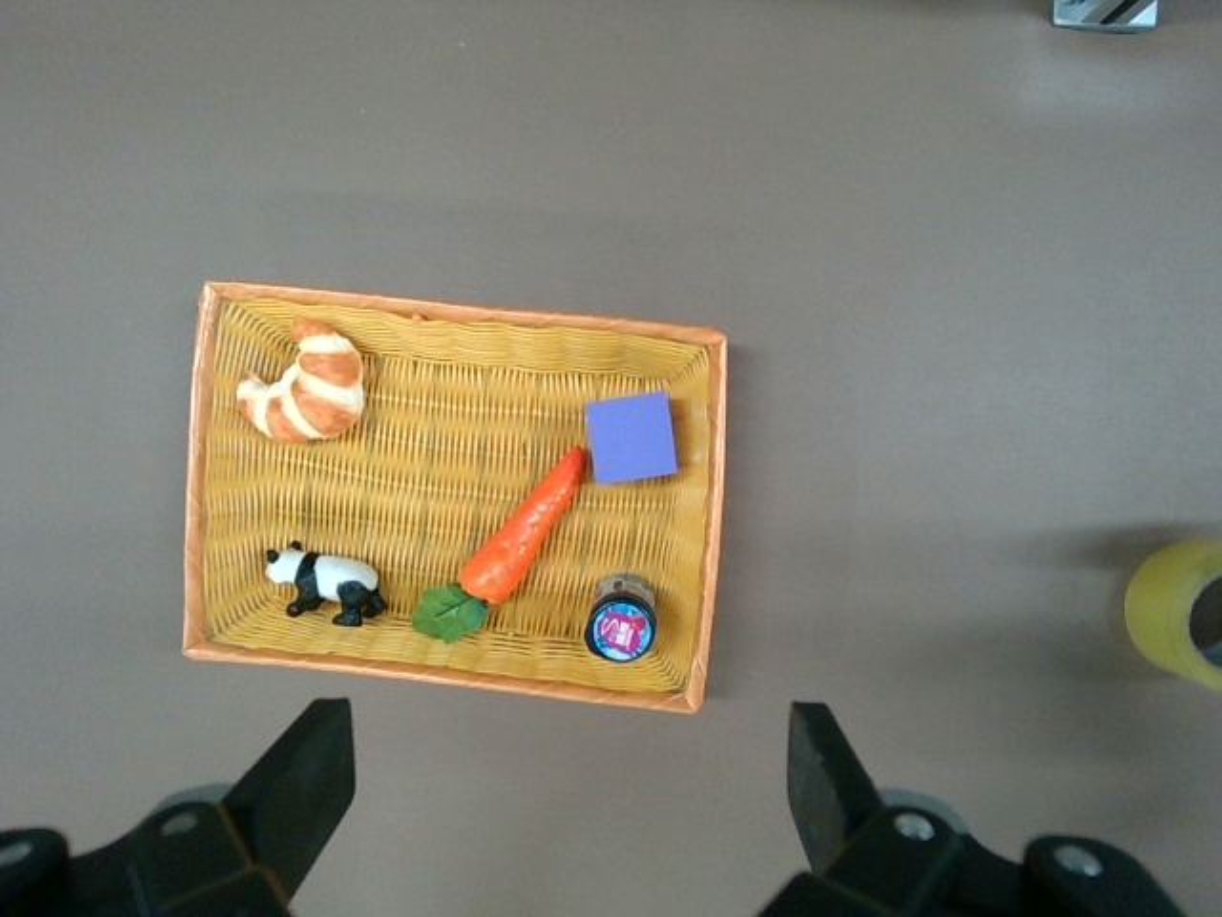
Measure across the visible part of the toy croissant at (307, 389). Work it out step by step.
True size ≈ 9.6 cm
Edges: (267, 435), (350, 342)
Size in pixels = √((350 − 267)² + (435 − 342)²) = 125 px
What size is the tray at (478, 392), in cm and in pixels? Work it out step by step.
True size ≈ 39.8 cm
Edges: (187, 471), (721, 521)
Size in pixels = √((721 − 187)² + (521 − 471)²) = 536 px
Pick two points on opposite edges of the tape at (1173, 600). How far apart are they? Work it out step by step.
True size ≈ 10.0 cm
Edges: (1173, 545), (1173, 671)
Size in pixels = 671 − 545 = 126 px
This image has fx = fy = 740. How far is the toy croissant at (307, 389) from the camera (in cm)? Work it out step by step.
Depth = focal length × true size ÷ size in pixels = 740 × 9.6 ÷ 125 = 56.8 cm
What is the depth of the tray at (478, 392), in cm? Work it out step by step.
Depth = focal length × true size ÷ size in pixels = 740 × 39.8 ÷ 536 = 54.9 cm
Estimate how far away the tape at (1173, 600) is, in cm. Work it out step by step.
Depth = focal length × true size ÷ size in pixels = 740 × 10.0 ÷ 126 = 58.7 cm
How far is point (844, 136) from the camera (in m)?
0.596
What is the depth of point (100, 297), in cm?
60.9
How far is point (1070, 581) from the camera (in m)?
0.599
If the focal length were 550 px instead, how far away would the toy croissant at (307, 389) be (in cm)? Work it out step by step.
Depth = focal length × true size ÷ size in pixels = 550 × 9.6 ÷ 125 = 42.2 cm
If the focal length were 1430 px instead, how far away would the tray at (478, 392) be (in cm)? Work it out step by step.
Depth = focal length × true size ÷ size in pixels = 1430 × 39.8 ÷ 536 = 106.2 cm
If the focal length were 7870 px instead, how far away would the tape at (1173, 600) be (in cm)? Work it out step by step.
Depth = focal length × true size ÷ size in pixels = 7870 × 10.0 ÷ 126 = 624.6 cm
